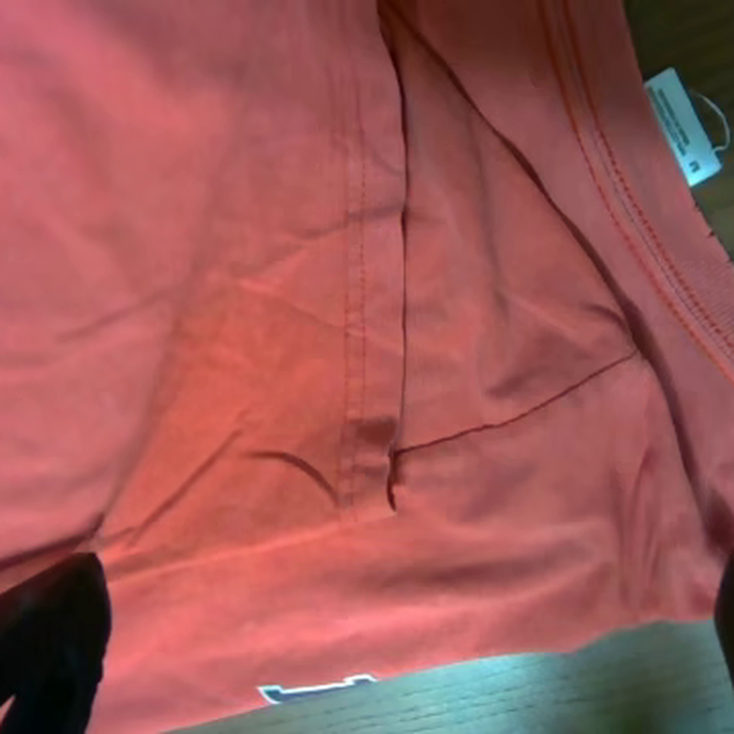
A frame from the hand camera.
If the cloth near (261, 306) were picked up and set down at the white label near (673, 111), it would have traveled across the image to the right.
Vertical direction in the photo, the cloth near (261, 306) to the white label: up.
